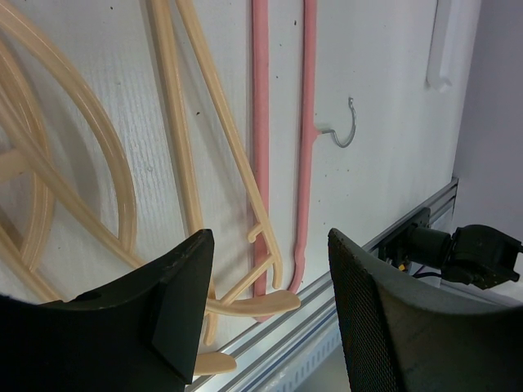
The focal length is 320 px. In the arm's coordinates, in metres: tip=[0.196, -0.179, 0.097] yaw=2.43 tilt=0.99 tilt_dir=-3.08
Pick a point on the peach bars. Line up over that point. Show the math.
Peach bars: at (188, 162)
Spot straight below the gripper: (171, 204)
Error right in the picture: about 0.010 m
Error up in the picture: about 0.026 m
Picture right, in the arm's axes = (cos(yaw), sin(yaw)) = (cos(2.43), sin(2.43)) = (-0.757, 0.653)
Picture up, in the arm's axes = (-sin(yaw), cos(yaw)) = (-0.653, -0.757)
Move = error right * picture right + error up * picture up = 0.010 * (-0.757, 0.653) + 0.026 * (-0.653, -0.757) = (-0.025, -0.013) m
Goal = tip + move = (0.196, -0.179) + (-0.025, -0.013) = (0.171, -0.192) m
Distance to move = sqrt((-0.025)^2 + (-0.013)^2) = 0.028 m
Already lined up (within 0.02 m)? 0.028 >= 0.02, so no
